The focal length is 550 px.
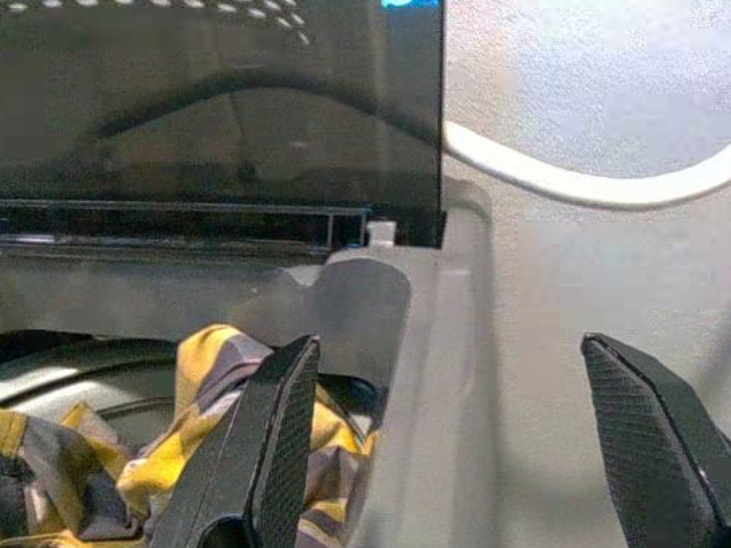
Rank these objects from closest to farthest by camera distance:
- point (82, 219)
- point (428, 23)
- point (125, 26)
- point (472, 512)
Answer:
point (472, 512)
point (428, 23)
point (125, 26)
point (82, 219)

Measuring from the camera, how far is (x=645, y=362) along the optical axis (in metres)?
0.092

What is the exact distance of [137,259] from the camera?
0.375 meters

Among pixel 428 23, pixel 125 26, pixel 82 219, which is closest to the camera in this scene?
pixel 428 23

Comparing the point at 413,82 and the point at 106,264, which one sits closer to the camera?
the point at 413,82

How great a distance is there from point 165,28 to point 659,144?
1.290 feet

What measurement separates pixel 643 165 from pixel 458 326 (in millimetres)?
318

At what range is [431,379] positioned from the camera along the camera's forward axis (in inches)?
8.49

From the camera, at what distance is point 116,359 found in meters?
0.480

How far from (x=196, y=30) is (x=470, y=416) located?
0.273 meters

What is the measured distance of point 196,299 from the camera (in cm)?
38.2

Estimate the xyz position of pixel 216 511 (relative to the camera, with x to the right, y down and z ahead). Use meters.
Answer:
(-0.019, 0.030, 0.068)

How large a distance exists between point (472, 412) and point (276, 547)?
138 mm

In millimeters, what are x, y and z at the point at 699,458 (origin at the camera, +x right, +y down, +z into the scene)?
(46, 25, 71)

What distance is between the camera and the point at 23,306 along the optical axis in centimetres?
41.6

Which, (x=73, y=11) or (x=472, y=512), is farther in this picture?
(x=73, y=11)

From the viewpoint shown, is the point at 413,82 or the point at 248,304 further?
the point at 248,304

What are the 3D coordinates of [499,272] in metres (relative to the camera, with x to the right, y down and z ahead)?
(0.131, -0.001, 0.524)

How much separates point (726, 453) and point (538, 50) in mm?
430

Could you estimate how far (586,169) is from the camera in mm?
474

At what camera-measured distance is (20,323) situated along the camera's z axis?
0.424 metres

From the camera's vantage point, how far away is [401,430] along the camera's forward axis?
0.647 feet

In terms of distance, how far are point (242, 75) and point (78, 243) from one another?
0.560 feet
